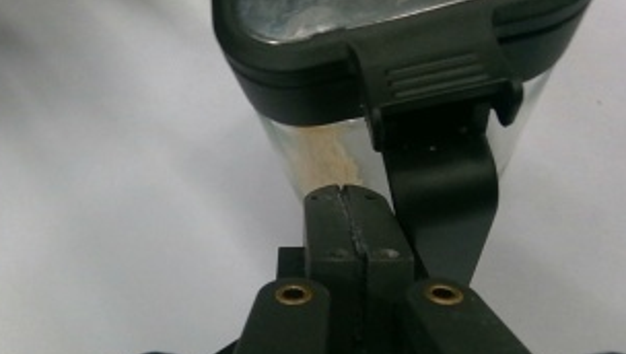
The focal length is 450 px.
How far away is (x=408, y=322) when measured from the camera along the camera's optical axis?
0.067 meters

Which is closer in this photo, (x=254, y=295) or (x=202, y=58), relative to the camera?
(x=254, y=295)

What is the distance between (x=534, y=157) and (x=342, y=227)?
0.327 ft

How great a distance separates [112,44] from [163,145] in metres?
0.072

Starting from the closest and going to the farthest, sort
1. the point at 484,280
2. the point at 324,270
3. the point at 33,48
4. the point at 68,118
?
the point at 324,270
the point at 484,280
the point at 68,118
the point at 33,48

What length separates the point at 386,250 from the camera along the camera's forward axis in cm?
7.7

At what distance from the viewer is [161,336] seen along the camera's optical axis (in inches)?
5.96

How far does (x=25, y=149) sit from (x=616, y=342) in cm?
23.9

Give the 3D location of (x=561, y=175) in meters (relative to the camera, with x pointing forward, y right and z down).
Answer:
(0.151, 0.083, 0.000)

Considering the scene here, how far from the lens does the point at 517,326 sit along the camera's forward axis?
0.433ft

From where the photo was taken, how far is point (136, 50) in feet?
0.713

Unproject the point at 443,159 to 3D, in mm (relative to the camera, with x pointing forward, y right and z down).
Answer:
(90, 26, -3)

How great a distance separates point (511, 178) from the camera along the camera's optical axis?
0.504 ft

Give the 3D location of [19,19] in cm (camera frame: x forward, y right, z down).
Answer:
(24.4, -16.0, -8.6)

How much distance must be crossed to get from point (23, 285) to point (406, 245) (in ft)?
0.533

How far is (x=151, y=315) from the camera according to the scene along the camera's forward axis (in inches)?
6.12

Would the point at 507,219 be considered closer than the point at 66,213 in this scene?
Yes

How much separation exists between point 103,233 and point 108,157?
0.035 m

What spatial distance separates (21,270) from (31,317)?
2.2 cm

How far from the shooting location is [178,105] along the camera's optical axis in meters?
0.197

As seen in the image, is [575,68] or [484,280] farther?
[575,68]

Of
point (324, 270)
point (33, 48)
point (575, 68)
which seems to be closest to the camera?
point (324, 270)

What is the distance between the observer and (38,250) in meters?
0.177
